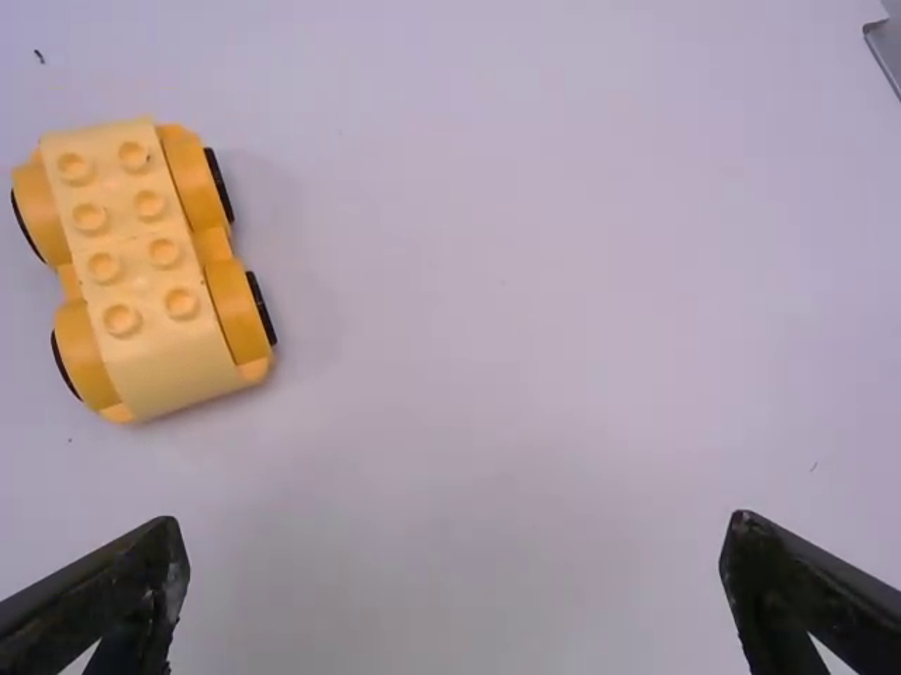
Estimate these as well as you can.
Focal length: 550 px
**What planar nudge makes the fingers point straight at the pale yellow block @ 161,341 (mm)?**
83 millimetres left, 6 millimetres up.

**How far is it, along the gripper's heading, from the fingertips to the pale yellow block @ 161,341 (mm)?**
~68 millimetres.

